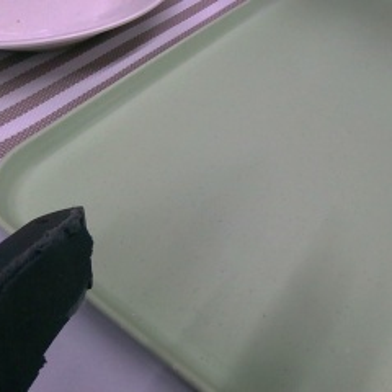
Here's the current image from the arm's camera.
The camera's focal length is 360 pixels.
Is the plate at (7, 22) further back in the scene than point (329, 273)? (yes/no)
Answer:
Yes.
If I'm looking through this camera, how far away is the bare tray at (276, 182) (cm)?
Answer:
Approximately 18.6 cm.
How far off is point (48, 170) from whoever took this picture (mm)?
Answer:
It's about 189 mm away.
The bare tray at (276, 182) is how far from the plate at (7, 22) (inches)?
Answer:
Just about 8.8 in.
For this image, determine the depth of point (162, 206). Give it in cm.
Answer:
It's about 17.7 cm away.
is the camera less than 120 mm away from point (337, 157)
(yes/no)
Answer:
No.
